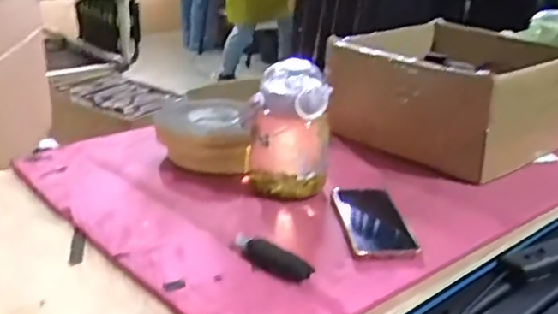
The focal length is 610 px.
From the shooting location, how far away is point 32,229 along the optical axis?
0.744 metres

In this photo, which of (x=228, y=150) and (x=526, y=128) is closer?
(x=228, y=150)

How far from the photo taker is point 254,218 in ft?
2.514

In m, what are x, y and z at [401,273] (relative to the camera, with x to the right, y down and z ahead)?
(0.135, 0.128, 0.666)

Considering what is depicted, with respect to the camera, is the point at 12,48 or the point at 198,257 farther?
the point at 12,48

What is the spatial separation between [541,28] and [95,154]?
91.0cm

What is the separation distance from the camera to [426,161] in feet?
3.040

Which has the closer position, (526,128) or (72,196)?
(72,196)

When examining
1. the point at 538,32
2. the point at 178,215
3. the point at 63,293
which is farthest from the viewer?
the point at 538,32

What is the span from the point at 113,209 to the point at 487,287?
0.469 metres

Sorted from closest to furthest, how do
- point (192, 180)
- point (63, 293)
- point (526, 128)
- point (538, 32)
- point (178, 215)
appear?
point (63, 293) → point (178, 215) → point (192, 180) → point (526, 128) → point (538, 32)

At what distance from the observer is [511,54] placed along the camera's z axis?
1.037m

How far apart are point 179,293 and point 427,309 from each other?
0.865 ft

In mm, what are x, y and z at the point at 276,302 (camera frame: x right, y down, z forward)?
(-3, 147, 611)

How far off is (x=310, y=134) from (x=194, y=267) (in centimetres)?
23.5

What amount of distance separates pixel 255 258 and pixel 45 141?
110.0 centimetres

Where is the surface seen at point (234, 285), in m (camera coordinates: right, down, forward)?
(-0.047, 0.135, 0.637)

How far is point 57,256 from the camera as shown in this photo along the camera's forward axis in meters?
0.695

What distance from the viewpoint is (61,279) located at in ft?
2.140

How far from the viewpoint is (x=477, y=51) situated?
3.615ft

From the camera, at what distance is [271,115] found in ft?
2.529

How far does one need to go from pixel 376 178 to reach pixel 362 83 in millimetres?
159

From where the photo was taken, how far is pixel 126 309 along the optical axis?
0.609 meters
